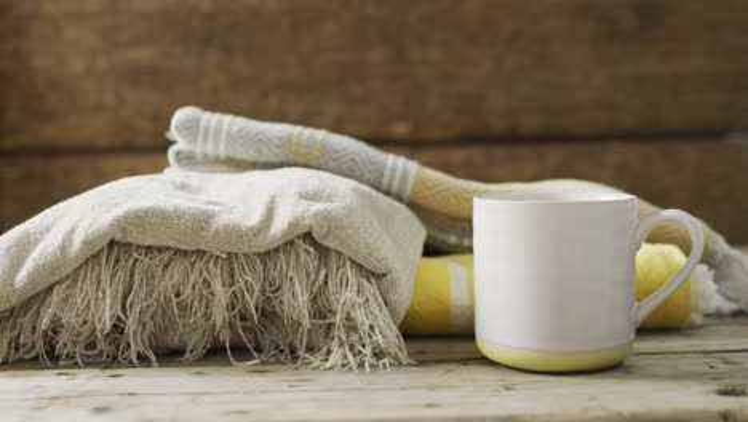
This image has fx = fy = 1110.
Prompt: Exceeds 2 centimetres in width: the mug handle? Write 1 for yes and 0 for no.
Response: 1

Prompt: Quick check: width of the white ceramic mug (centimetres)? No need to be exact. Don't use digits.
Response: ten centimetres

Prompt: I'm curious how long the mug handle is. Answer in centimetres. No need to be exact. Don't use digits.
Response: seven centimetres

